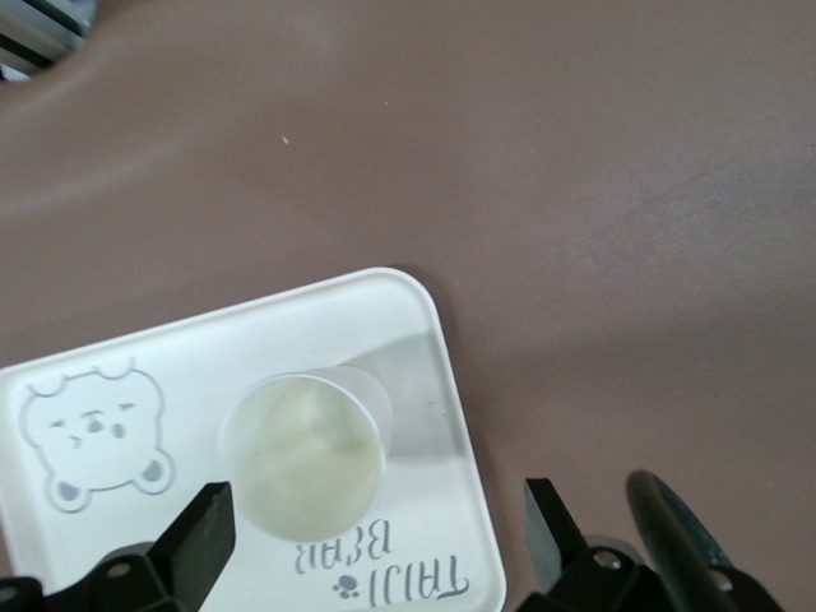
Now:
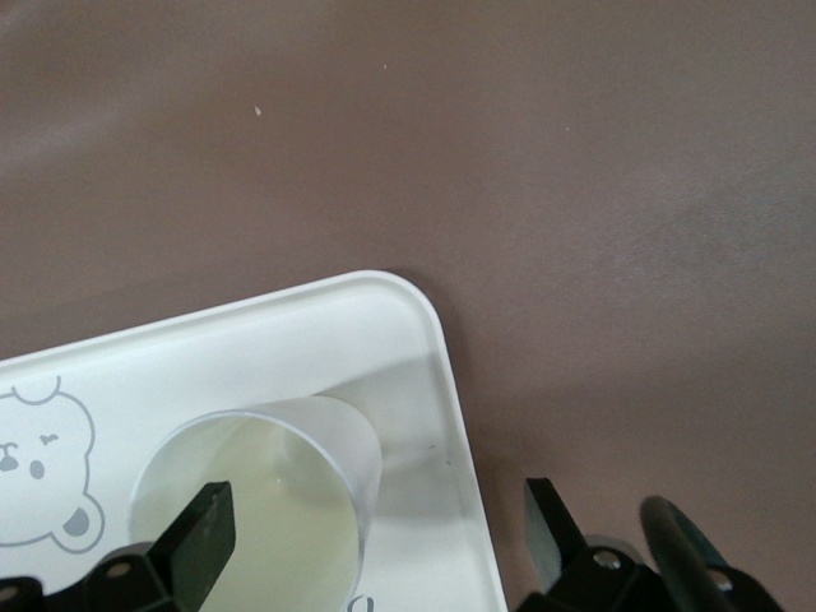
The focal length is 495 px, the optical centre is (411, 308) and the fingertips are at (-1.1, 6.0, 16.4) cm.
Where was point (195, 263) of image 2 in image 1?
[238, 264]
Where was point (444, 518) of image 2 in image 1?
[441, 457]
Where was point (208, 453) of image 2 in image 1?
[265, 409]
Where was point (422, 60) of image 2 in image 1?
[417, 97]
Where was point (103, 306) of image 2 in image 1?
[165, 300]
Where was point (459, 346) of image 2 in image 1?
[451, 324]
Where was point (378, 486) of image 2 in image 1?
[390, 432]
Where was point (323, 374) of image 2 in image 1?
[343, 349]
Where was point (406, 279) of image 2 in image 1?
[407, 273]
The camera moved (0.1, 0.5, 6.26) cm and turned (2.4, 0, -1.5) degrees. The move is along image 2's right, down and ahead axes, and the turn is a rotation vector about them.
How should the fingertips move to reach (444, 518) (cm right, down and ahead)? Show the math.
Match in image 1: (441, 457)
Lens distortion: small
Without the rotation = (441, 457) rotated by (-2.4, 0, 1.5) degrees = (437, 481)
Parallax in y = 481 - 518 = -37 px
Pixels from centre = 481 - 308 = 173 px
Depth = (focal length × move down - pixels from centre × move ahead) / parallax = (495 × 0.5 - 173 × 6.26) / (-37) = (247.5 - 1082.98) / (-37) = -835.48 / (-37) = 22.6 cm
Right of the camera = (x - centre x) × depth / focal length = (444 - 411) × 22.6 / 495 = 1.5 cm
Down from the camera = (y - centre y) × depth / focal length = (518 - 308) × 22.6 / 495 = 9.6 cm
Offset = (right, down, depth) - fingertips = (1.5, 9.6, 22.6) - (-1.1, 6.0, 16.4) = (2.6, 3.6, 6.2) cm
Between the fingers? no
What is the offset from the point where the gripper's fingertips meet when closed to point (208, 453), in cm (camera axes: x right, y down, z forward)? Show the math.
Match in image 1: (265, 409)
Lens distortion: small
Without the rotation = (265, 409) rotated by (-2.4, 0, 1.5) degrees = (261, 427)
Parallax in x = 261 - 208 = 53 px
Pixels from centre = 261 - 411 = -150 px
Depth = (focal length × move right - pixels from centre × move ahead) / parallax = (495 × 0.1 - (-150) × 6.26) / 53 = (49.5 - (-939)) / 53 = 988.5 / 53 = 18.7 cm
Right of the camera = (x - centre x) × depth / focal length = (208 - 411) × 18.7 / 495 = -7.7 cm
Down from the camera = (y - centre y) × depth / focal length = (453 - 308) × 18.7 / 495 = 5.5 cm
Offset = (right, down, depth) - fingertips = (-7.7, 5.5, 18.7) - (-1.1, 6.0, 16.4) = (-6.6, -0.5, 2.3) cm
Between the fingers? no
